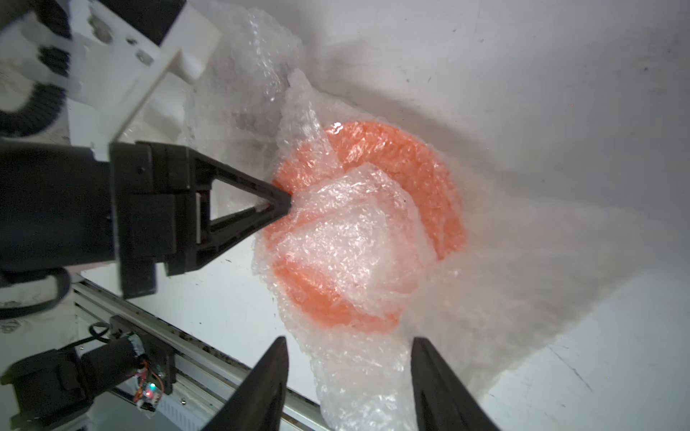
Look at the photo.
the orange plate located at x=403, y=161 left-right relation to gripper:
right
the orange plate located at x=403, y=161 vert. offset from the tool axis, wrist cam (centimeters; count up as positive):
4.5
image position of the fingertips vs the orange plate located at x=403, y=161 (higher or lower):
lower
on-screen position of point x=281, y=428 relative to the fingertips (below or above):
below
